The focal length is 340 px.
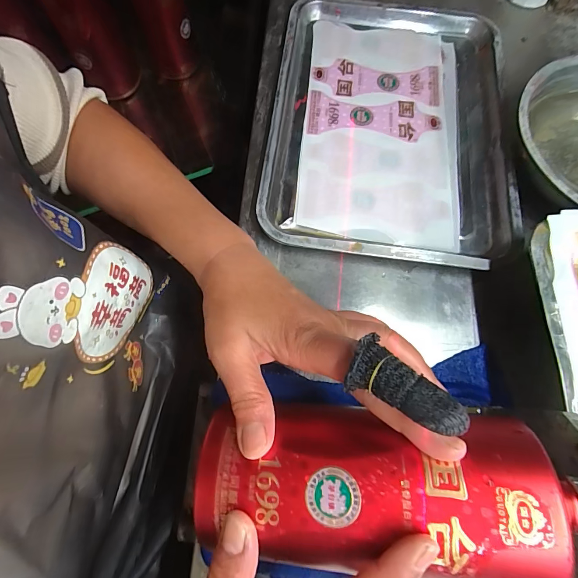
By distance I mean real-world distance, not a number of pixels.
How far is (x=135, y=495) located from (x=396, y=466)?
202 mm

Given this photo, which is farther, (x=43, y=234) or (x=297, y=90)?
(x=297, y=90)

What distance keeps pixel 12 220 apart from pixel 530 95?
0.452m

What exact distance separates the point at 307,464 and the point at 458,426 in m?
0.076

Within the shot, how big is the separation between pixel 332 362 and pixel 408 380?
37 millimetres

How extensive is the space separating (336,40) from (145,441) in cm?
49.3

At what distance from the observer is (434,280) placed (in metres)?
0.338

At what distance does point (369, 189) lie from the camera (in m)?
0.360

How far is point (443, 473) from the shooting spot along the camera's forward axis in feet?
0.547

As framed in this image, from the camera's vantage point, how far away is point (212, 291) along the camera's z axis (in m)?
0.209

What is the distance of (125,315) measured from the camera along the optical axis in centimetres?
25.8

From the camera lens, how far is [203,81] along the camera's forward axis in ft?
1.906

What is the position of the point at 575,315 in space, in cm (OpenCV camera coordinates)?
(23.4, 2.1, 28.5)

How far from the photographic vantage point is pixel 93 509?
0.215 m

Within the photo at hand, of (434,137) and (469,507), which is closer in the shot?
(469,507)

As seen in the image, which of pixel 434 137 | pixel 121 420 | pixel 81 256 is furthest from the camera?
pixel 434 137

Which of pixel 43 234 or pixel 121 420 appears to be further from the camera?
pixel 121 420

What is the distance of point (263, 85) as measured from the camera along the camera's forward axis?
1.308ft

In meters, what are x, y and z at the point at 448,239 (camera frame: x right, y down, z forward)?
(0.158, -0.050, 0.345)

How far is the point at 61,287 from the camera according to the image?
7.57 inches

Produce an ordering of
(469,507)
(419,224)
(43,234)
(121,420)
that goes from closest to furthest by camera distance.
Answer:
(469,507)
(43,234)
(121,420)
(419,224)

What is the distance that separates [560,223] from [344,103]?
253mm

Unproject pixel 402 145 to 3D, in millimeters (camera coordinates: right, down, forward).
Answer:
(127, -161, 385)
